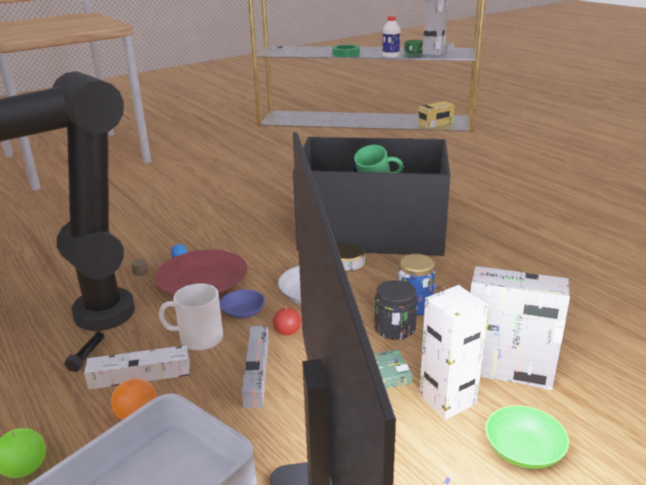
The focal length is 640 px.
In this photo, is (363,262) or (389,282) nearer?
(389,282)

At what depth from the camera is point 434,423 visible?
1.11 metres

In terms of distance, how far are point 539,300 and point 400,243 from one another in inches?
21.85

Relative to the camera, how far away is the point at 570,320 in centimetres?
136.0

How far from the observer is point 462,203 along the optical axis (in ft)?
6.20

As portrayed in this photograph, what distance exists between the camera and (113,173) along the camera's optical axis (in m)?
2.17

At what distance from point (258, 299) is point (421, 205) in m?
0.46

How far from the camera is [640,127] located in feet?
8.04

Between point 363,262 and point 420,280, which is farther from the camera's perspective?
point 363,262

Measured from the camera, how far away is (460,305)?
104.2cm

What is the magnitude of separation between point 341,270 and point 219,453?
22.59 inches

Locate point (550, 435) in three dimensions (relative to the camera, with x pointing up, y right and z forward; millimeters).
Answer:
(-320, 377, 1057)

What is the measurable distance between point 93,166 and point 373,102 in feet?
5.89

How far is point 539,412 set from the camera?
42.42 inches

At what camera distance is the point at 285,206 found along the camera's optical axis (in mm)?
1900

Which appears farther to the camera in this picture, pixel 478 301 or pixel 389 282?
pixel 389 282

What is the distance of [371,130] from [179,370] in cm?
151.9

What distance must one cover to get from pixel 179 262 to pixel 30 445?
654 millimetres

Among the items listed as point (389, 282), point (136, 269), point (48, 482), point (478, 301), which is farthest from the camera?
point (136, 269)

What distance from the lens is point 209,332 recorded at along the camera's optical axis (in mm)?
1291

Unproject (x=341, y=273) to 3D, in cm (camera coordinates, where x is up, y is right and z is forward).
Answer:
(-2.9, 1.7, 60.2)

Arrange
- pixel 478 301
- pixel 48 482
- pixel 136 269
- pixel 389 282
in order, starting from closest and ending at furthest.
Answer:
1. pixel 48 482
2. pixel 478 301
3. pixel 389 282
4. pixel 136 269

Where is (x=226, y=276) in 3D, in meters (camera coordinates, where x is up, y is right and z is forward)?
(-0.081, -0.235, 1.548)
